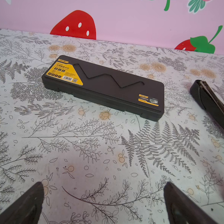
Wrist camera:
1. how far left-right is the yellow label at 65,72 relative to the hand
left: 7.9 centimeters
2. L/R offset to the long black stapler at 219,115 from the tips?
right: 22.8 centimeters
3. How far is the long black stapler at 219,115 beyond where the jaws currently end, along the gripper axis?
15.9 centimeters
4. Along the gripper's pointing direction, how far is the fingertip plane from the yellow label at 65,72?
21.4 centimeters
